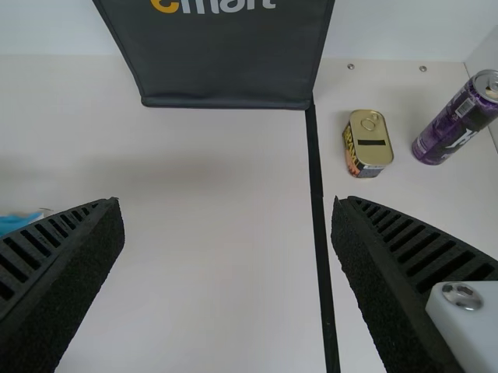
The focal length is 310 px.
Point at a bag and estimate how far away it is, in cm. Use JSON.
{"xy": [196, 54], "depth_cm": 44.8}
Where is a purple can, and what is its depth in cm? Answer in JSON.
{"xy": [472, 109], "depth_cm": 37.6}
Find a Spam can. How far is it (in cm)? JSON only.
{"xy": [367, 143], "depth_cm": 46.4}
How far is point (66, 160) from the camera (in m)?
0.498
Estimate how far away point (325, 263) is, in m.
0.432
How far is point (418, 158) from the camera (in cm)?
49.9
